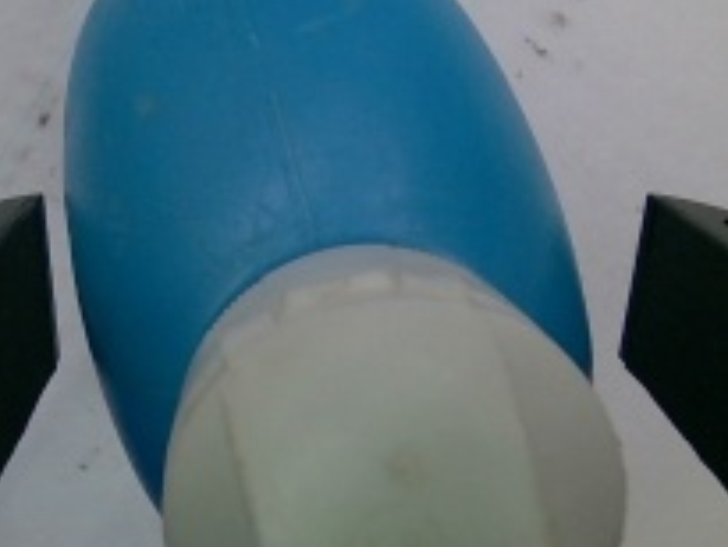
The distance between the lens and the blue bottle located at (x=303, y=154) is 55 mm.
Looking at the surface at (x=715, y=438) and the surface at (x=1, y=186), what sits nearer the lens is the surface at (x=715, y=438).
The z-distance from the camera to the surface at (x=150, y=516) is 258 mm.
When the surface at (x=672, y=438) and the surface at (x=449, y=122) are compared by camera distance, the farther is the surface at (x=672, y=438).
